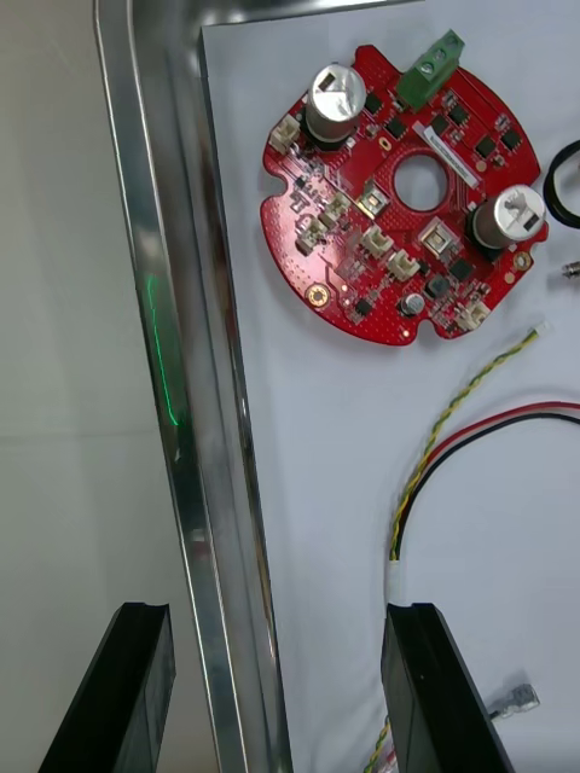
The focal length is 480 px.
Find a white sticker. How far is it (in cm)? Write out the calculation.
Pixel: (441, 149)
Endpoints: (416, 122), (478, 183)
Span in pixels = √((478 − 416)² + (183 − 122)²) = 87 px
Real span ≈ 2.8 cm
Distance = focal length × real span / span in pixels = 480 × 2.8 / 87 = 15.4 cm
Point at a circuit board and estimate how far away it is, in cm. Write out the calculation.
Pixel: (369, 261)
Endpoints: (307, 303), (500, 100)
Span in pixels = √((500 − 307)² + (303 − 100)²) = 280 px
Real span ≈ 9.0 cm
Distance = focal length × real span / span in pixels = 480 × 9.0 / 280 = 15.4 cm
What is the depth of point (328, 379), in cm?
17.2
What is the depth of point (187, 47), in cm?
14.9
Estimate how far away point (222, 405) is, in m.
0.168
